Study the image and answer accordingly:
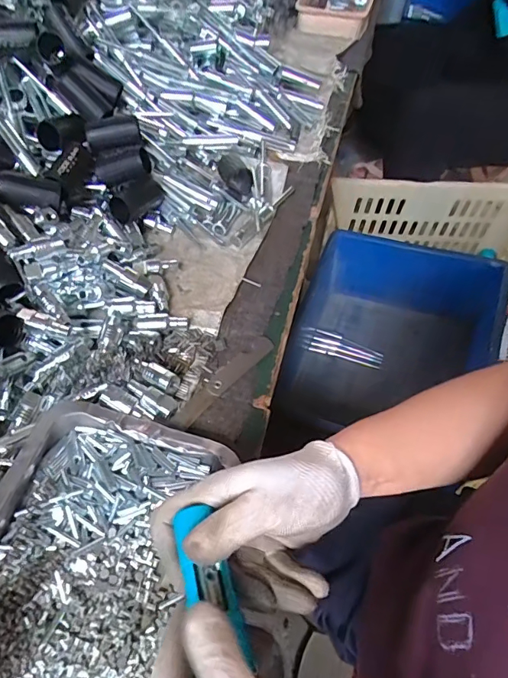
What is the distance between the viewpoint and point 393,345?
80.9cm

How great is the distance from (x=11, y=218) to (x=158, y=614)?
41.3 cm

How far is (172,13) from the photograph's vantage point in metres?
0.68

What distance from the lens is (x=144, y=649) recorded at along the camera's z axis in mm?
299

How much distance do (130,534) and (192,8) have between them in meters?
0.78

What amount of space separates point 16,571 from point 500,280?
30.92 inches

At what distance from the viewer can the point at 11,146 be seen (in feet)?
1.69

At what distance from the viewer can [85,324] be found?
1.548 feet

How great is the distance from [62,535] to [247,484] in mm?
172

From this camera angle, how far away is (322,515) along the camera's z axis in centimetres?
27.0

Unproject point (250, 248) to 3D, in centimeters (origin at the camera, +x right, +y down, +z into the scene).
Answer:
(-0.5, -10.9, 57.0)

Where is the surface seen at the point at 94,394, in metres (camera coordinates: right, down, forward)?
(-0.151, 0.052, 0.418)

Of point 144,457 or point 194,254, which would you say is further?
point 194,254

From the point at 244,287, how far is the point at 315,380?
1.066 feet

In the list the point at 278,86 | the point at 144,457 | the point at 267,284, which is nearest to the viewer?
the point at 144,457

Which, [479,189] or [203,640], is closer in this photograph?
[203,640]

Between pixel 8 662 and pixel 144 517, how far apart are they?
131 mm

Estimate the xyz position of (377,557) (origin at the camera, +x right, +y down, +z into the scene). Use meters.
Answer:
(0.121, 0.216, 0.440)

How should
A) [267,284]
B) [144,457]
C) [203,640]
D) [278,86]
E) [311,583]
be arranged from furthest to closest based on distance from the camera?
1. [278,86]
2. [267,284]
3. [144,457]
4. [311,583]
5. [203,640]

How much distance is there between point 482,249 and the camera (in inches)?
49.95

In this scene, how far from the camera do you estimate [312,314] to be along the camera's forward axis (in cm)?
90.4

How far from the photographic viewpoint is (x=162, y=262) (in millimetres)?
529

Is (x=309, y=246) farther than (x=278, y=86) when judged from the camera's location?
No
